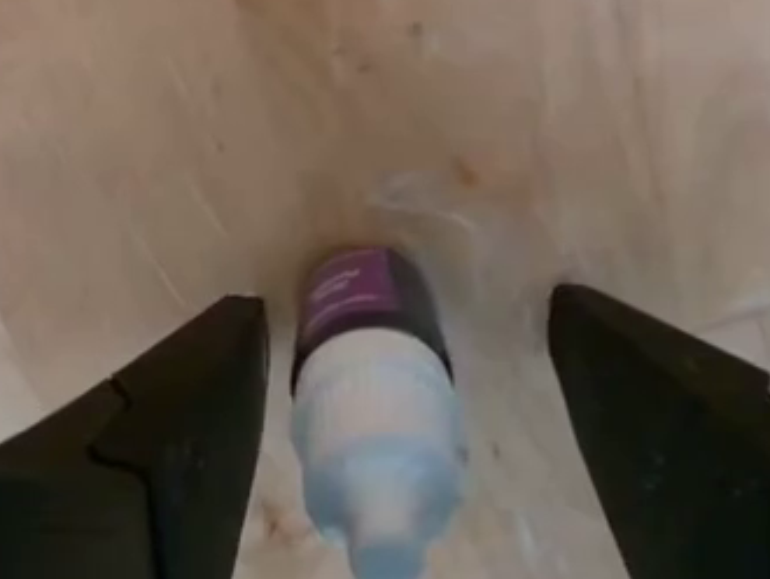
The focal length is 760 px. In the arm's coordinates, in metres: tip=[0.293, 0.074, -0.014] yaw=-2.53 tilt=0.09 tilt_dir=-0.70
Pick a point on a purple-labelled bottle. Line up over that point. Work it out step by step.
Purple-labelled bottle: pixel (367, 402)
Where the gripper would land: (412, 311)
Gap right in the image ≈ -0.008 m
Gap up in the image ≈ 0.007 m, after correcting for the viewing angle (in raw pixels, the point is below the landing spot)
Image right, in the arm's axes = (cos(yaw), sin(yaw)) = (cos(-2.53), sin(-2.53)) = (-0.819, -0.574)
Image up, in the arm's axes = (-sin(yaw), cos(yaw)) = (0.574, -0.819)
Move = gap right × image right + gap up × image up = -0.008 × (-0.819, -0.574) + 0.007 × (0.574, -0.819) = (0.011, -0.001) m
New position = tip + move = (0.293, 0.074) + (0.011, -0.001) = (0.304, 0.073) m
Distance to move = √(0.011² + (-0.001)²) = 0.011 m
Lined up already (within 0.02 m)? 0.011 < 0.02, so yes
